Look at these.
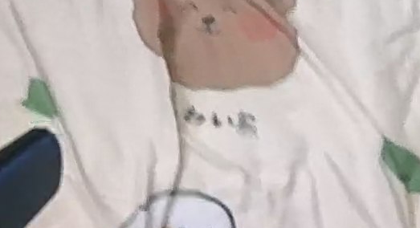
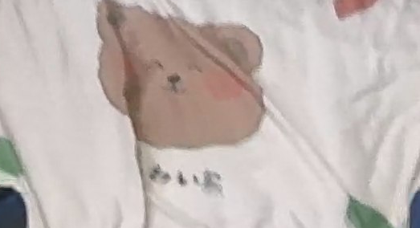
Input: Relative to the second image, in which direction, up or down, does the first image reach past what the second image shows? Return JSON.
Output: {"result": "down"}
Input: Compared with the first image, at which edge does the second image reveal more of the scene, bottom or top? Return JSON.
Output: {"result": "top"}
